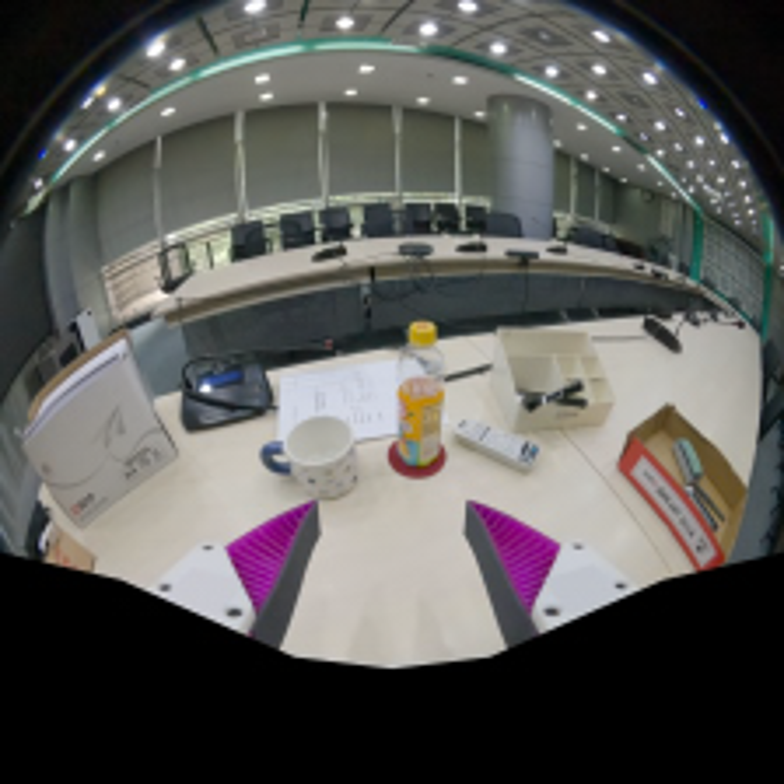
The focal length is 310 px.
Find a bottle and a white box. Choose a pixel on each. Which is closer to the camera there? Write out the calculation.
Bottle: at (421, 365), depth ≈ 34.6 cm
White box: at (533, 362), depth ≈ 52.3 cm
Comparison: 34.6 < 52.3
Answer: bottle
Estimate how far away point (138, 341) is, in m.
2.77
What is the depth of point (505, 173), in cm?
330.1
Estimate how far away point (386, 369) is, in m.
0.64
